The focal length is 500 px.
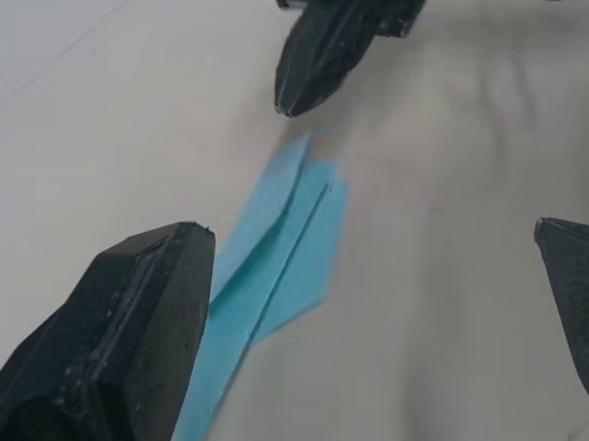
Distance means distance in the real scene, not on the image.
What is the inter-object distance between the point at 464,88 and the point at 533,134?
5.2 centimetres

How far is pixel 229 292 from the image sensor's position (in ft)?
0.716

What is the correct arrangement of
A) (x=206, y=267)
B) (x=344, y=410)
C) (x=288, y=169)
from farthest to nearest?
(x=288, y=169), (x=344, y=410), (x=206, y=267)

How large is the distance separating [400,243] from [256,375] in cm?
8.6

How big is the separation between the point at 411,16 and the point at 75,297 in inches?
8.37

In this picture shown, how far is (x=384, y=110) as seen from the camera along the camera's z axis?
11.15 inches

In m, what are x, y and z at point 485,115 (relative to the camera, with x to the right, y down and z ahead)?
(0.111, -0.060, 0.275)

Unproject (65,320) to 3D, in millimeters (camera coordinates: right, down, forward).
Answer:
(-29, 13, 65)

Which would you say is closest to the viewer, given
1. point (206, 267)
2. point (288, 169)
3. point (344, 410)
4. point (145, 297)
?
point (145, 297)

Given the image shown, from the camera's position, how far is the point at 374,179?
0.251 m

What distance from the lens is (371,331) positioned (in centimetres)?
20.2

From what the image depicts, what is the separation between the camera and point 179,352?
8.1cm

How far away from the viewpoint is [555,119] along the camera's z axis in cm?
26.7

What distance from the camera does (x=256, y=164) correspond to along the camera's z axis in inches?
10.31

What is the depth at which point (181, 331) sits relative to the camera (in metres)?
0.081

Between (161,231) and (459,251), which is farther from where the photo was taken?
(459,251)

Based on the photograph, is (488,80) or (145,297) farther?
(488,80)

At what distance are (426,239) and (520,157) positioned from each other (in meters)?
0.078

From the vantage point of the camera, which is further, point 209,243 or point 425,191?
point 425,191

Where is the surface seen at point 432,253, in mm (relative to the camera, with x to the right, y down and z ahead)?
(63, 15, 222)

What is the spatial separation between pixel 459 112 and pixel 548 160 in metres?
0.057

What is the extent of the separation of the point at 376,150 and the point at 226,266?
10.2cm

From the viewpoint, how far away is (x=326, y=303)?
212 millimetres
